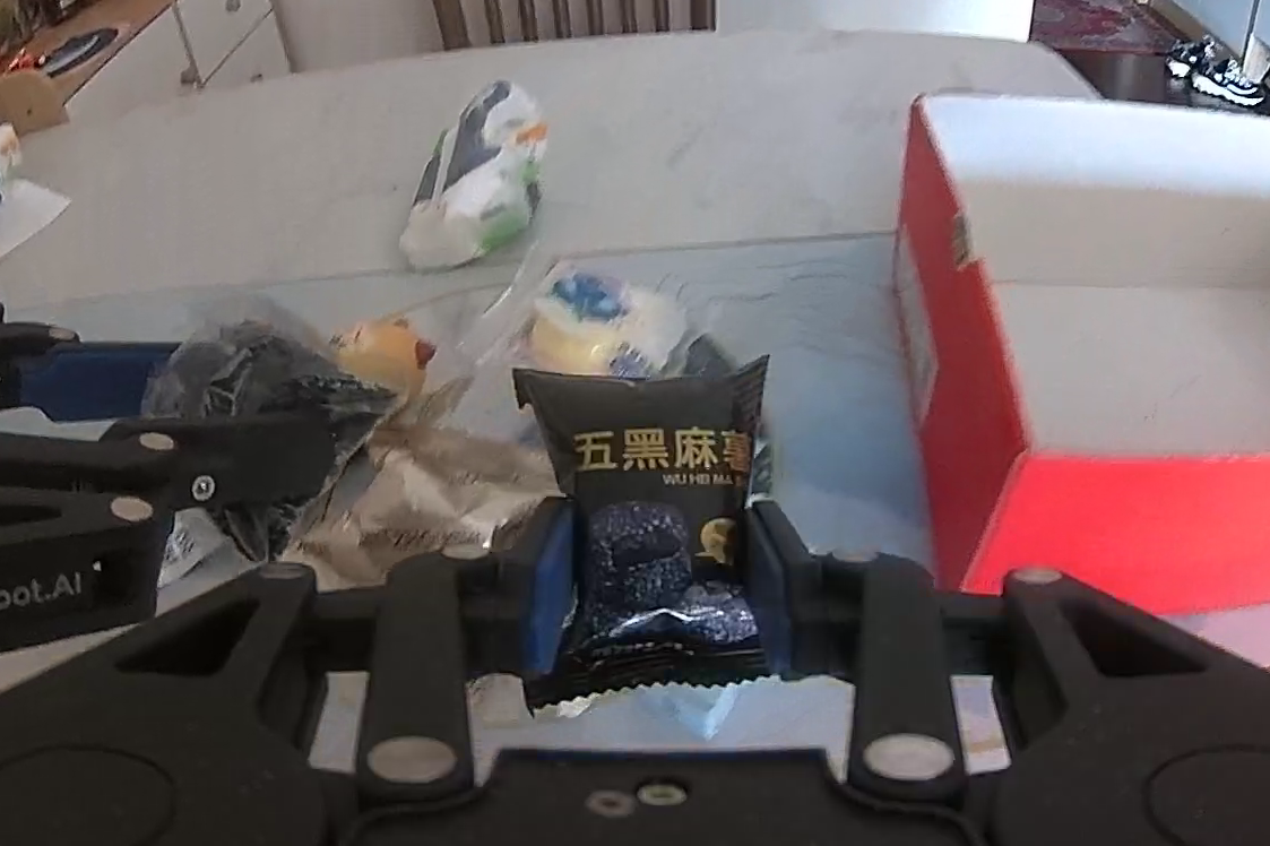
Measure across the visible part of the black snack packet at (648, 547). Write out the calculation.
True span: about 5.2 cm
Endpoints: (641, 382), (654, 679)
Span in pixels = sqrt((654 - 641)^2 + (679 - 382)^2) = 297 px
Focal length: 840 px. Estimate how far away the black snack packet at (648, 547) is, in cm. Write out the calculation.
Distance = focal length * true span / span in pixels = 840 * 5.2 / 297 = 14.7 cm
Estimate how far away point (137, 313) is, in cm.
46.4
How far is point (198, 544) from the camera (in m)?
0.324
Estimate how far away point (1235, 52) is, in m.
2.192
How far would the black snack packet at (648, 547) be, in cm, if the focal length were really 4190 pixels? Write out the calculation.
Distance = focal length * true span / span in pixels = 4190 * 5.2 / 297 = 73.4 cm
